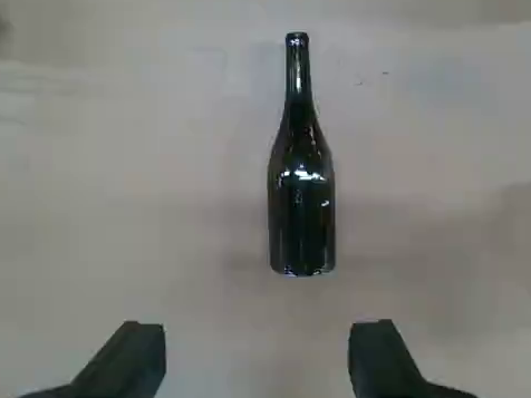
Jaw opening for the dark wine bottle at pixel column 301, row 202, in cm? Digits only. 7.4
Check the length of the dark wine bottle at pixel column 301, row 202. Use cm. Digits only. 29.4
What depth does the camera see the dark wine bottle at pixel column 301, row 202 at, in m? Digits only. 0.515
